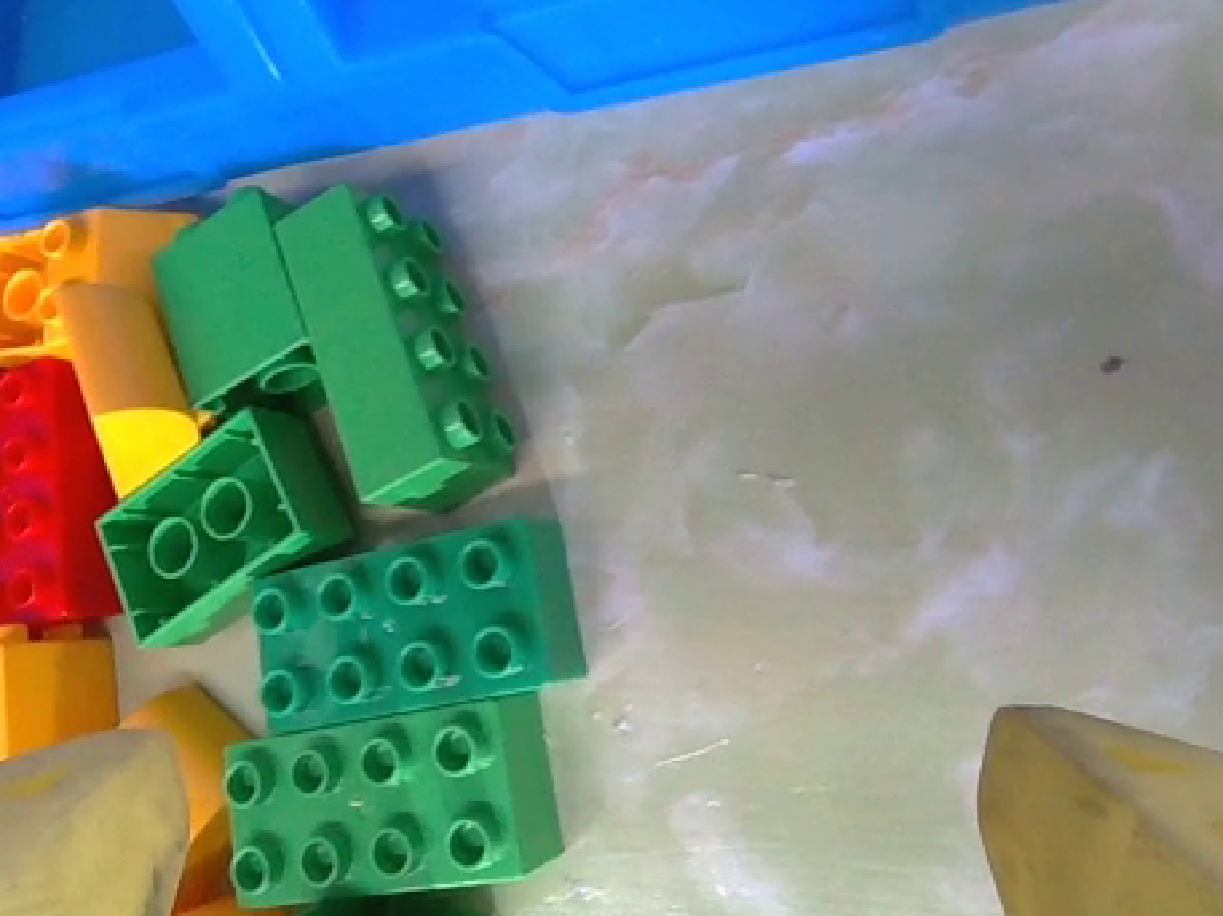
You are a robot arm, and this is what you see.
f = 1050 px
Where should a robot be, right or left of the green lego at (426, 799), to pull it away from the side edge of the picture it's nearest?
right
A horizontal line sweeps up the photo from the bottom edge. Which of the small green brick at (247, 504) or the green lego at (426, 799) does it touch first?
the green lego
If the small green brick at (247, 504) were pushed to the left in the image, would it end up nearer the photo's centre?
no
